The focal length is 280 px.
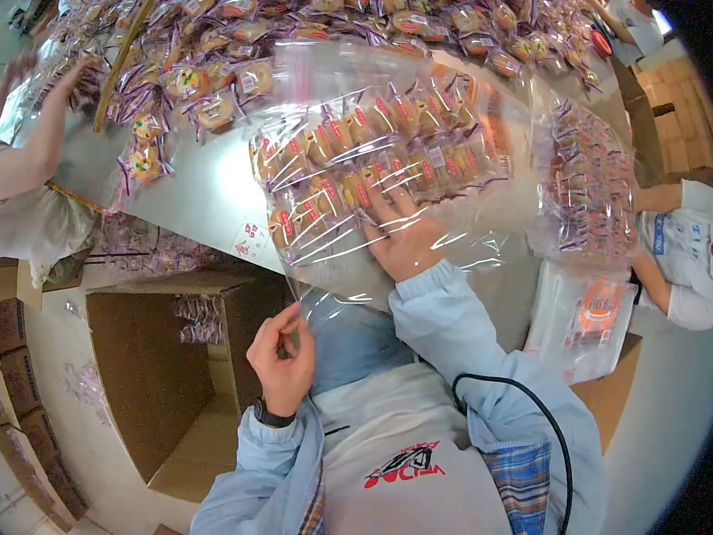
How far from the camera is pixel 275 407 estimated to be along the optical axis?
12.10 inches

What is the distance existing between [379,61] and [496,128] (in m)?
0.24

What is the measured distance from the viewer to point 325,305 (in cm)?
44.8

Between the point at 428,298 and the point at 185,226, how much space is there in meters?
0.37

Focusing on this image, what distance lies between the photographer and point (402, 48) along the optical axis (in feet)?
1.15

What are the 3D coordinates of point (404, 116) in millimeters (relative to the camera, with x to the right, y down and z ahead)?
(70, -203, 328)

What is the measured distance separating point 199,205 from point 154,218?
9.0 centimetres

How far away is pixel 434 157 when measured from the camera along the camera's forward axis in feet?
1.12

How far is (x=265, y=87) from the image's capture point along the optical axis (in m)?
0.34

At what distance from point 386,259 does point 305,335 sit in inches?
5.37

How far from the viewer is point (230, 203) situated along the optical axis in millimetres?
378

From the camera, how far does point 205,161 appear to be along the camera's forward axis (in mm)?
367

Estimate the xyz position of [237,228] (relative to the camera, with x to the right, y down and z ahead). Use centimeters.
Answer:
(-17.6, -5.9, 38.0)

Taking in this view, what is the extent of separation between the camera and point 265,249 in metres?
0.39

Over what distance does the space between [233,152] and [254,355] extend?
0.998 feet

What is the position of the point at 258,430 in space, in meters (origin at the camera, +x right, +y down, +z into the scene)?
(-0.123, 0.218, 0.301)

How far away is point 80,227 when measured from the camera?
1.387 ft

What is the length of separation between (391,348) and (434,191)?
10.34 inches
